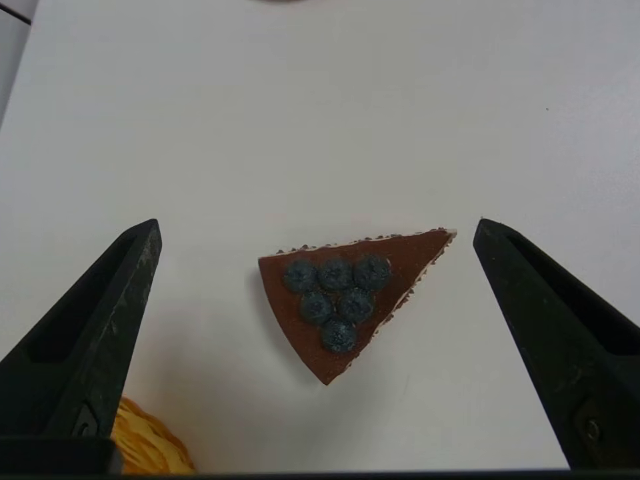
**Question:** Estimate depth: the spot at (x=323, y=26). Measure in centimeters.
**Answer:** ~25.4 centimeters

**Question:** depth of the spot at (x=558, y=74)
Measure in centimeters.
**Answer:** ~22.3 centimeters

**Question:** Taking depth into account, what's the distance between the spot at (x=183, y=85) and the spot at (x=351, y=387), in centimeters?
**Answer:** ~21.8 centimeters

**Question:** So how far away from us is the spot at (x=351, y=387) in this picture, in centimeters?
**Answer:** ~24.5 centimeters

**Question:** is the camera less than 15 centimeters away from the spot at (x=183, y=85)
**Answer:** no

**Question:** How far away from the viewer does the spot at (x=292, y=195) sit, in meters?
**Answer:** ~0.257 meters

